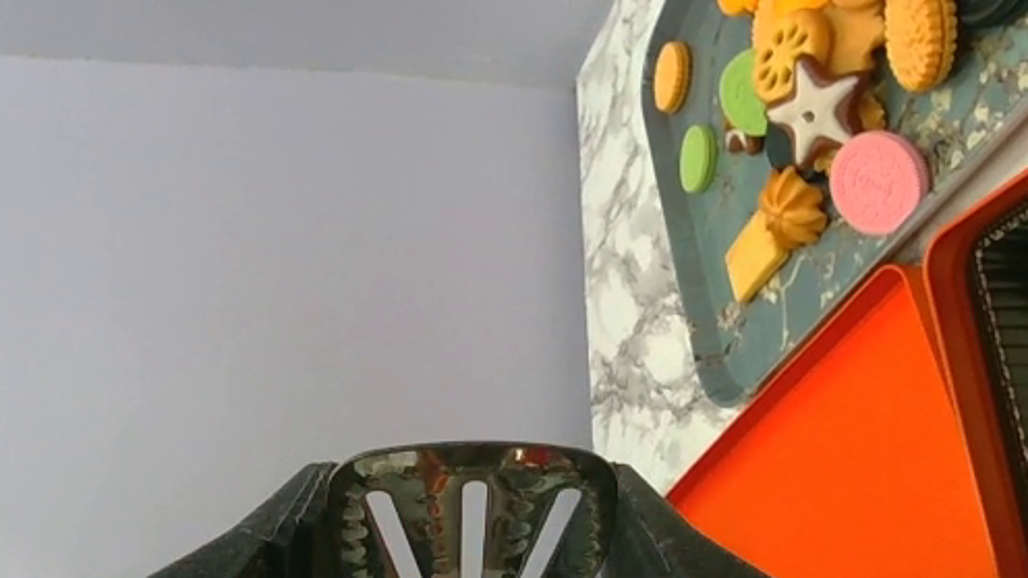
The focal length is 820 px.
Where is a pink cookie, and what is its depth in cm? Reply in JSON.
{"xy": [881, 175], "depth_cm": 33.9}
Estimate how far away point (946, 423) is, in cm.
32.6
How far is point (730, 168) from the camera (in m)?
0.51
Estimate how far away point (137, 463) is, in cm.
76.1
